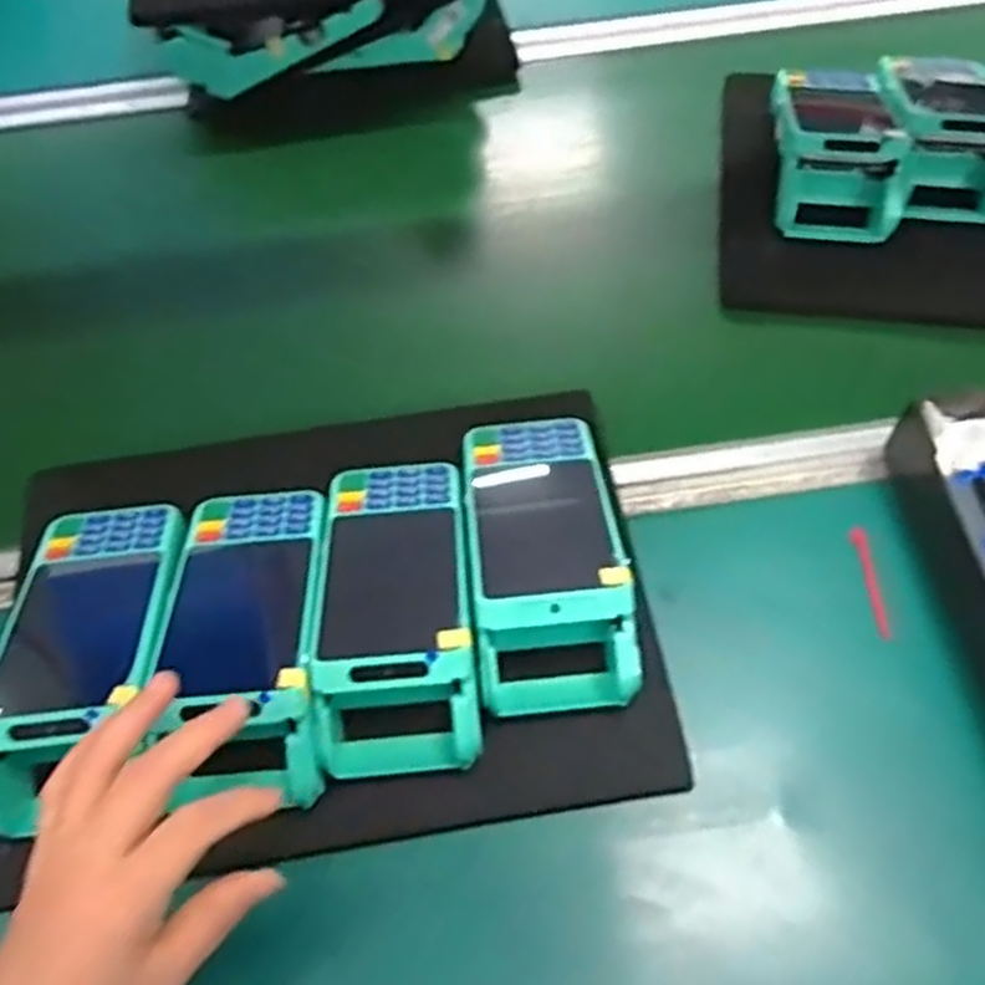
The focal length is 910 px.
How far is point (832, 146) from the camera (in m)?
0.614
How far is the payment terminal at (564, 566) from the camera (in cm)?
48.6
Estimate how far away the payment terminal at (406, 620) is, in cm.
47.3
